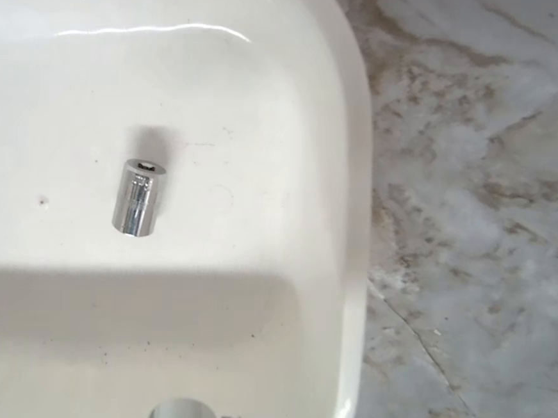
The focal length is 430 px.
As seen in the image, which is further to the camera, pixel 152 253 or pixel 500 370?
pixel 500 370

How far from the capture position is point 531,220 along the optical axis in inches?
7.43

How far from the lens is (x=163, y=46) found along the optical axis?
15.8 cm

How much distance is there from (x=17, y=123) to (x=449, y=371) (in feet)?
0.69

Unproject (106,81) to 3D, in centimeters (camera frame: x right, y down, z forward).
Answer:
(-6.9, -4.8, 16.1)

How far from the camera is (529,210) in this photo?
0.19 m

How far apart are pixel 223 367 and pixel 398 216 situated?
0.09m

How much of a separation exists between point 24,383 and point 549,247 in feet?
0.73

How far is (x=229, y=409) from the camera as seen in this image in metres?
0.17

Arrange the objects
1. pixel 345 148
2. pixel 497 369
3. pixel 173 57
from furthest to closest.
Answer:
pixel 497 369
pixel 173 57
pixel 345 148

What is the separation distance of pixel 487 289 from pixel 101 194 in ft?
0.53

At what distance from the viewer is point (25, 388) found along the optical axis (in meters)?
0.17

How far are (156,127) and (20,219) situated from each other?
7.7 centimetres

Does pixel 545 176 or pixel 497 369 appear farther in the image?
pixel 497 369

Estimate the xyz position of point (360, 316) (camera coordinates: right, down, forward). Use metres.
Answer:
(0.020, 0.027, 0.123)

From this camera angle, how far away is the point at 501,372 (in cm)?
20.6

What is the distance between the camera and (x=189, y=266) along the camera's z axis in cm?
18.5

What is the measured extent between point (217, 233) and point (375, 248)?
6.4 cm

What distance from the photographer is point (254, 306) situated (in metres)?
0.19

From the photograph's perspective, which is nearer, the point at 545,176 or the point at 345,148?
the point at 345,148

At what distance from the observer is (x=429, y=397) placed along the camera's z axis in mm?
209

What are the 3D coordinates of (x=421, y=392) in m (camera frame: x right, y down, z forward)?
(0.059, 0.074, 0.208)

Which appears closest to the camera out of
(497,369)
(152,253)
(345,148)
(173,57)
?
(345,148)
